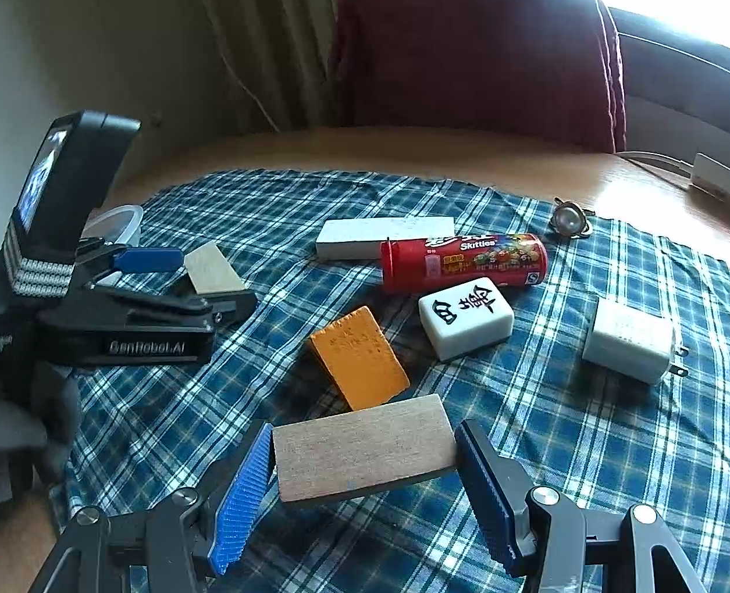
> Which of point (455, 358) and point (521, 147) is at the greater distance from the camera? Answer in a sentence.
Between point (455, 358) and point (521, 147), the one lying at greater depth is point (521, 147).
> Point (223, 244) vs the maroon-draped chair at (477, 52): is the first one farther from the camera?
no
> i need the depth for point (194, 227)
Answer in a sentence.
Point (194, 227) appears at a camera distance of 33.5 centimetres.
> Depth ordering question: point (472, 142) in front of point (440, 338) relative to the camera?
no
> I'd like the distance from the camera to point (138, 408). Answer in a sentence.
Point (138, 408) is at a depth of 17.3 centimetres.
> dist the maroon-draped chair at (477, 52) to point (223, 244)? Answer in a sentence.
Between the maroon-draped chair at (477, 52) and point (223, 244), the distance is 41.1 centimetres.
